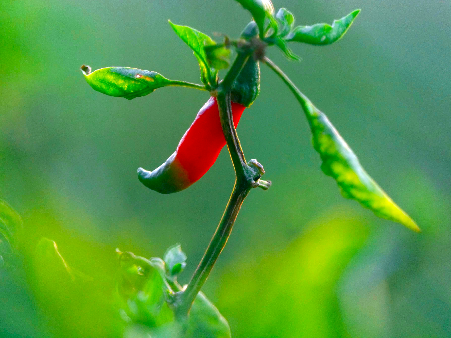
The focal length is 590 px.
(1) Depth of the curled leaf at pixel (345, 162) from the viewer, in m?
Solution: 0.139 meters
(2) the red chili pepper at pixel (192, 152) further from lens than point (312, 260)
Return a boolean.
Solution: true
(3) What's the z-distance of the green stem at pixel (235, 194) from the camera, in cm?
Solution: 15.9 centimeters
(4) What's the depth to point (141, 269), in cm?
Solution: 19.1 centimeters
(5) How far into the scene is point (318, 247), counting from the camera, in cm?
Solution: 10.2 centimeters
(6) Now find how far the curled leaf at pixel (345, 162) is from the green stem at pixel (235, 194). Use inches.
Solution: 1.3 inches
